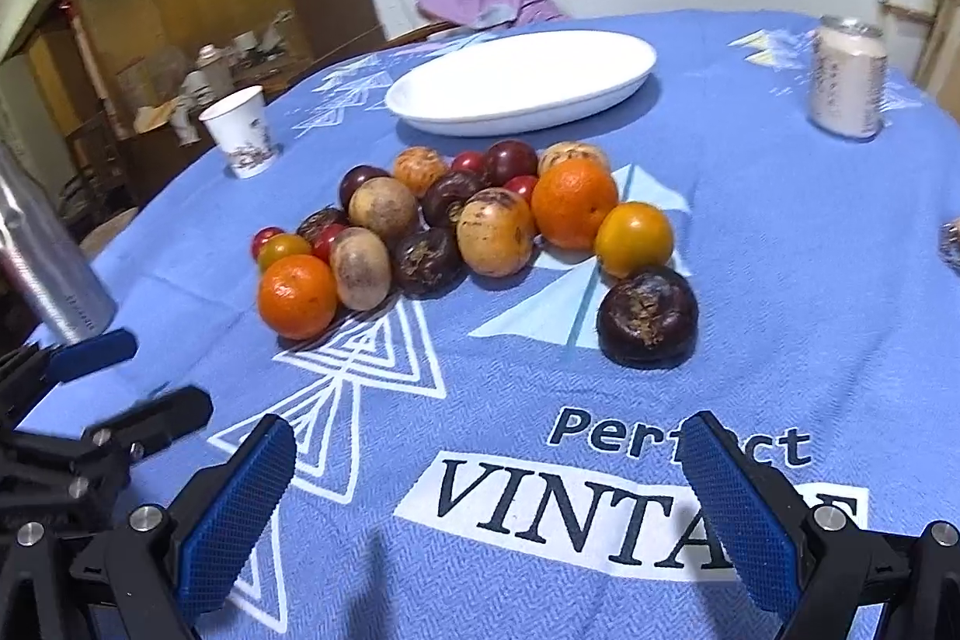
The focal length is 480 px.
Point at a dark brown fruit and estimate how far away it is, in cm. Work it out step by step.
Location: (453, 189)
Edge pixels: (428, 223), (468, 171)
Size in pixels = sqrt((468 - 428)^2 + (223 - 171)^2) = 66 px
Actual size ≈ 3.8 cm
Depth = focal length * actual size / size in pixels = 480 * 3.8 / 66 = 27.6 cm
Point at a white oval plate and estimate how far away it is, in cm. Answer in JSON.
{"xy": [553, 77], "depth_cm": 45.7}
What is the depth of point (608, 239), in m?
0.218
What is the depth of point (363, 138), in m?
0.453
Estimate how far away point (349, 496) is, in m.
0.168
